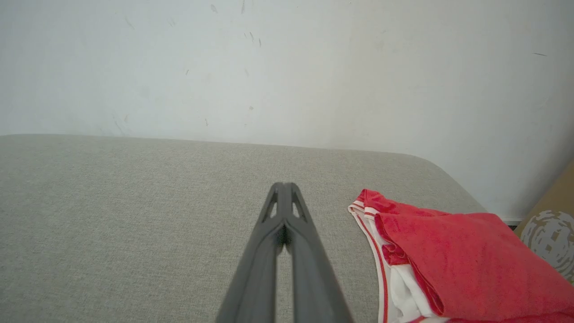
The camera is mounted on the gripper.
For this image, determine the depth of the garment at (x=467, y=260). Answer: 0.21 metres
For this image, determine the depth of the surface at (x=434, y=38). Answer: 0.47 metres
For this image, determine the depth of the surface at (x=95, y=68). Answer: 0.55 metres
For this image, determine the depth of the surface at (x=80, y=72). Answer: 0.55 metres
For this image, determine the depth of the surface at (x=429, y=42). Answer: 0.47 metres
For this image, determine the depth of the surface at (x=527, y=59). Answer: 0.47 metres
